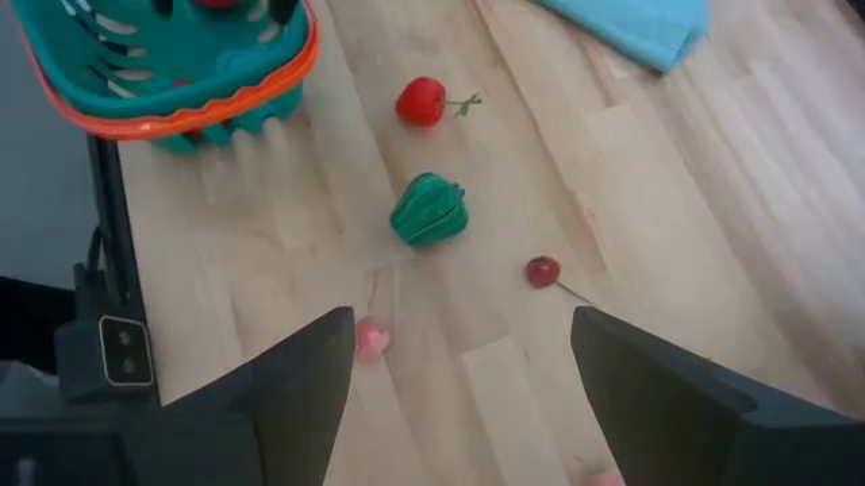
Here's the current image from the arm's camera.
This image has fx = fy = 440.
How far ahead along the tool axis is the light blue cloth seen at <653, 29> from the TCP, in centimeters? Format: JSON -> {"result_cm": 36.1}
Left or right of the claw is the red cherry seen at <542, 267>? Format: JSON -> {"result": "right"}
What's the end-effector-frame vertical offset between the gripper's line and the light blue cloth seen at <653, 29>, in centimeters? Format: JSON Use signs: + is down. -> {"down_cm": -10.2}
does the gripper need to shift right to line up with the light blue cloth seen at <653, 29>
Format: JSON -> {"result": true}
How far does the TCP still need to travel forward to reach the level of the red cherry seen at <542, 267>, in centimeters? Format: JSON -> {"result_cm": 20.3}
